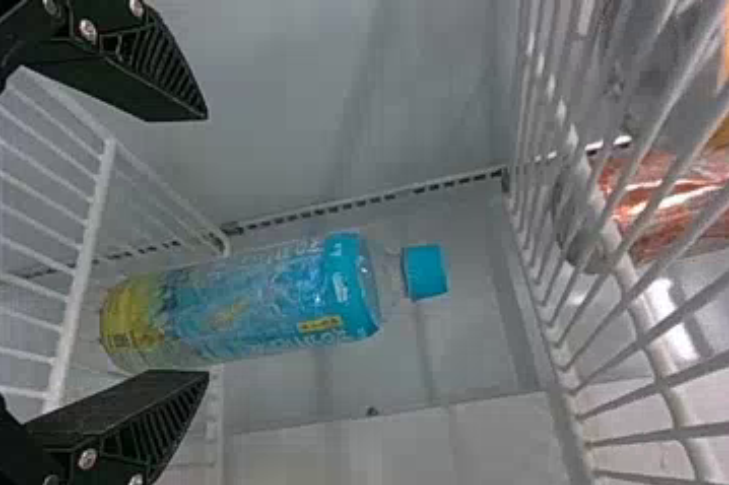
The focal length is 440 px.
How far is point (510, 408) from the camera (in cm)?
33.9
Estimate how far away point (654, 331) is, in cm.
16.2
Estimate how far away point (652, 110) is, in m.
0.131
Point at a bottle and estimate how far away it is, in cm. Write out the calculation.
Location: (307, 293)
Endpoints: (99, 328), (444, 270)
Apparent size = √((444 - 99)² + (328 - 270)²) = 350 px
Real size ≈ 20.5 cm
Distance = focal length × real size / apparent size = 440 × 20.5 / 350 = 25.8 cm
